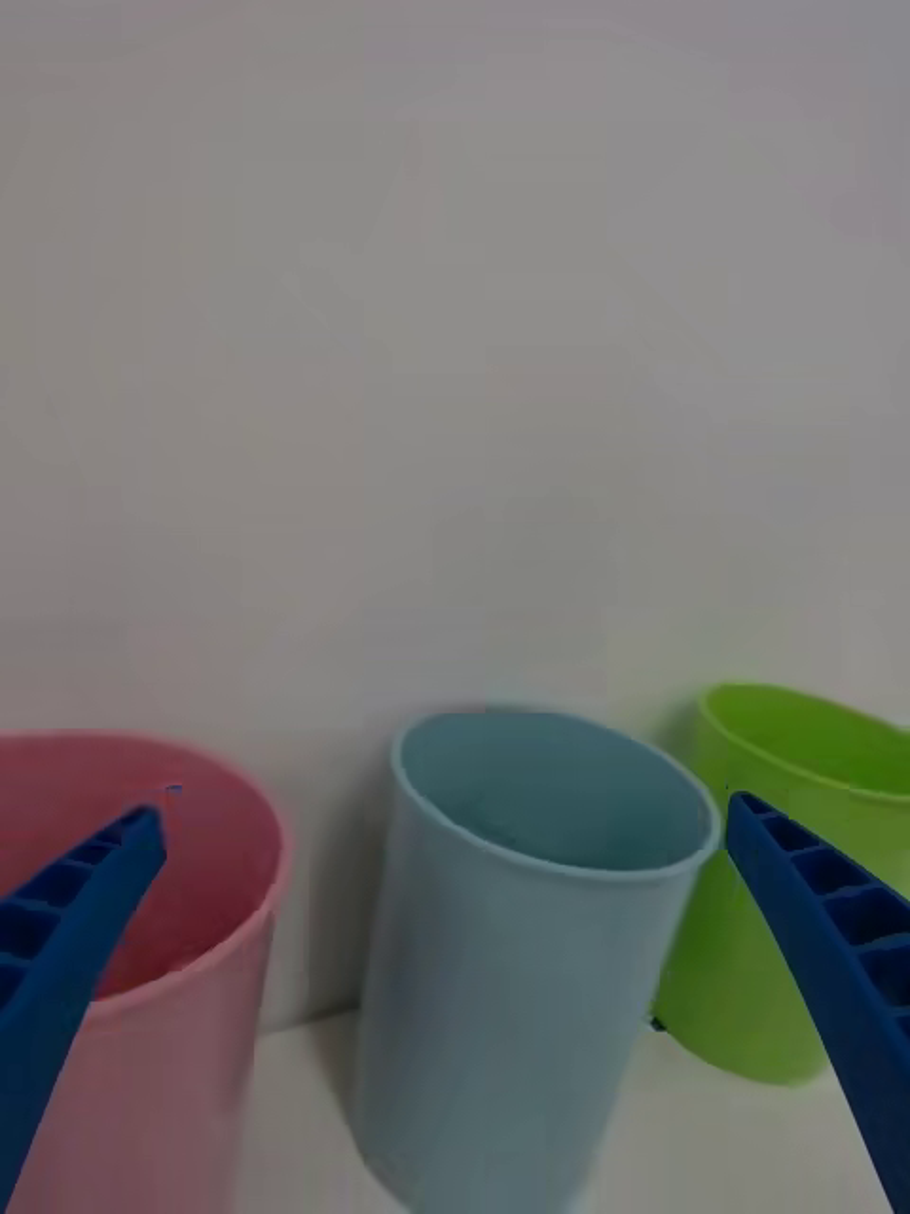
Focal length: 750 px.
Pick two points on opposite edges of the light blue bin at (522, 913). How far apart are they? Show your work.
Real span ~ 14.5 cm
Opposite edges: (370, 948), (657, 983)
Apparent span = sqrt((657 - 370)**2 + (983 - 948)**2) = 289 px
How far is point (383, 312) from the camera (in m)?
0.35
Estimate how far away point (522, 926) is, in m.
0.32
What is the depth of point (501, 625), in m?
0.45
